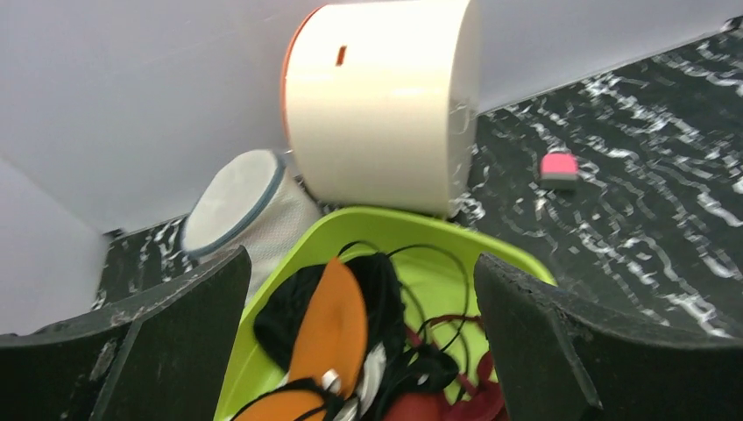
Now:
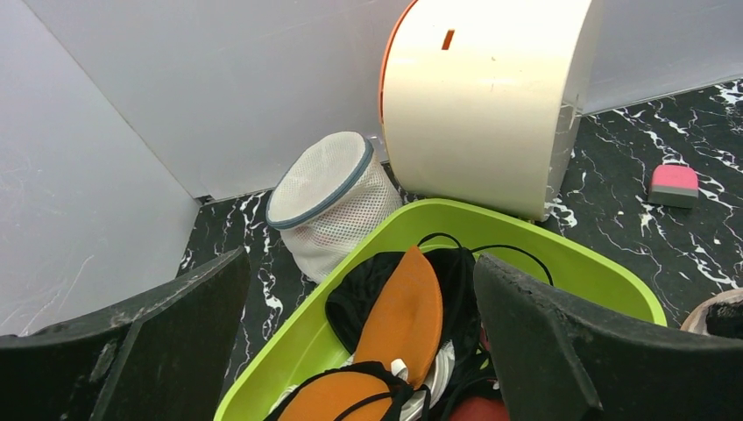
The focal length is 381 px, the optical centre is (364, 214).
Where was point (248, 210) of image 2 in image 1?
[164, 239]
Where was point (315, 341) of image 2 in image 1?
[247, 366]
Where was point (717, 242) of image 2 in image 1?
[595, 217]
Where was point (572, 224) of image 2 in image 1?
[479, 216]
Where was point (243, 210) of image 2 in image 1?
[158, 241]
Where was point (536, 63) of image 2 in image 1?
[423, 74]
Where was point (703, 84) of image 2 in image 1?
[573, 80]
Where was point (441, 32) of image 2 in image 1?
[334, 48]
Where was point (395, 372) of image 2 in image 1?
[327, 385]
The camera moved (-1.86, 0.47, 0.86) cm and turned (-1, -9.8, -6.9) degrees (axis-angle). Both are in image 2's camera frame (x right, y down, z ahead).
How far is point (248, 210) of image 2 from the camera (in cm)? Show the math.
Same point in image 1: (164, 239)
Lens distortion: small
Without the rotation = (164, 239) rotated by (1, 9.8, 6.9) degrees = (240, 212)
Disparity in x = 240 − 248 = -8 px, too small to triangulate
Depth ≈ 64.4 cm
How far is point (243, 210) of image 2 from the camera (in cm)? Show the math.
Same point in image 1: (158, 241)
Lens distortion: small
Without the rotation = (158, 241) rotated by (1, 9.8, 6.9) degrees = (235, 213)
Disparity in x = 235 − 243 = -8 px, too small to triangulate
Depth ≈ 64.5 cm
